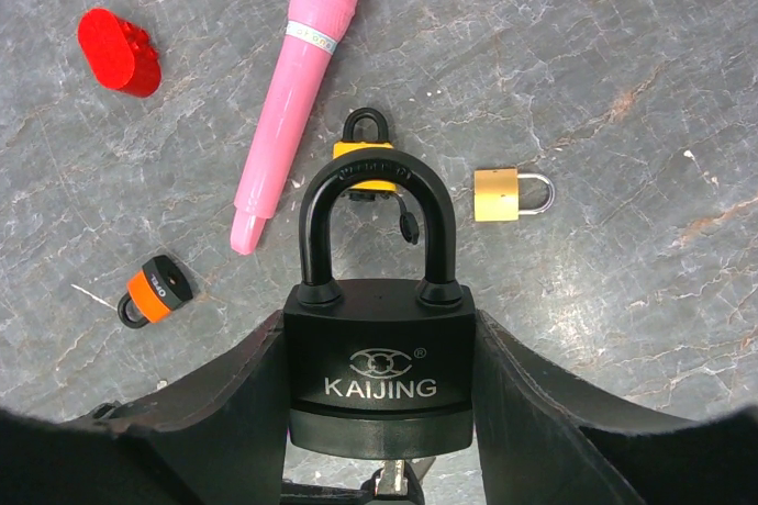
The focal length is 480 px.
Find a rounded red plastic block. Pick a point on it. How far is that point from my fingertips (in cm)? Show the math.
Where the fingertips would meet: pixel (383, 319), depth ≈ 14.9 cm
Rounded red plastic block: pixel (120, 54), depth ≈ 36.3 cm
Ahead = object depth − fingertip depth = 36.3 − 14.9 = 21.4 cm
Right of the fingertips ≈ -20.5 cm
Down from the fingertips ≈ -18.0 cm
Total distance = √(ahead² + right² + down²) = √(21.4² + (-20.5)² + (-18.0)²) = 34.7 cm
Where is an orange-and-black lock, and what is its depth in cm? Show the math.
Location: (158, 293)
Opposite edges: (135, 274), (165, 315)
Apparent span = √((165 − 135)² + (315 − 274)²) = 51 px
Real span ≈ 4.3 cm
Depth = focal length × real span / apparent span = 480 × 4.3 / 51 = 40.5 cm
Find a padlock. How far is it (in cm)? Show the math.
Location: (378, 332)
Opposite edges: (379, 148), (379, 458)
Apparent span = 458 − 148 = 310 px
Real span ≈ 8.7 cm
Depth = focal length × real span / apparent span = 480 × 8.7 / 310 = 13.5 cm
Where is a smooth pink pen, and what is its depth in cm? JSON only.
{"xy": [298, 85], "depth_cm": 33.8}
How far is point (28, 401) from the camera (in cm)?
46.5
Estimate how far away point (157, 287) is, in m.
0.39
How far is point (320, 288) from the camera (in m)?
0.13
